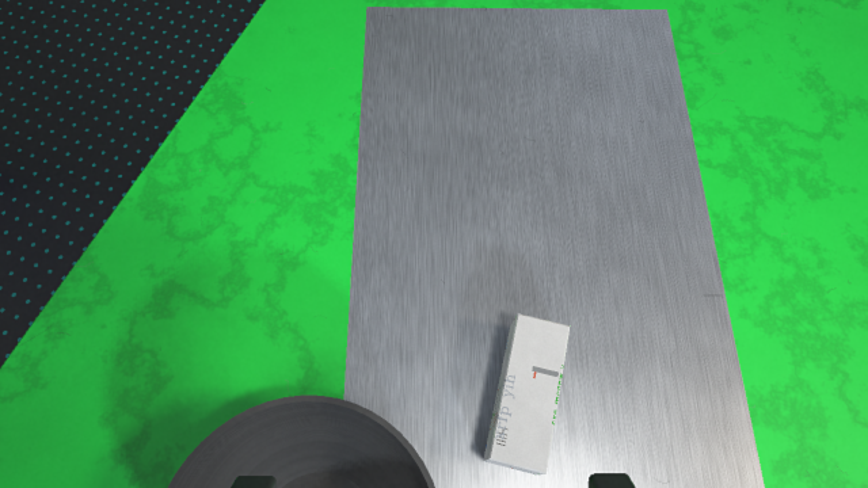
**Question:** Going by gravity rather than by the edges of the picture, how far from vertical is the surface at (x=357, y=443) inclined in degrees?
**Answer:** 40°.

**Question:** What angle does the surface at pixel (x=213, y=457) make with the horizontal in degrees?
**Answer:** 75°.

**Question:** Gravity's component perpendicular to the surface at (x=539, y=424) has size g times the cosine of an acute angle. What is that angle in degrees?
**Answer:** 0°.

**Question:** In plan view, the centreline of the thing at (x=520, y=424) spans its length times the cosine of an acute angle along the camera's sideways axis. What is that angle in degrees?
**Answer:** 76°.

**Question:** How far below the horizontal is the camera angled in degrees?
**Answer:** 67°.

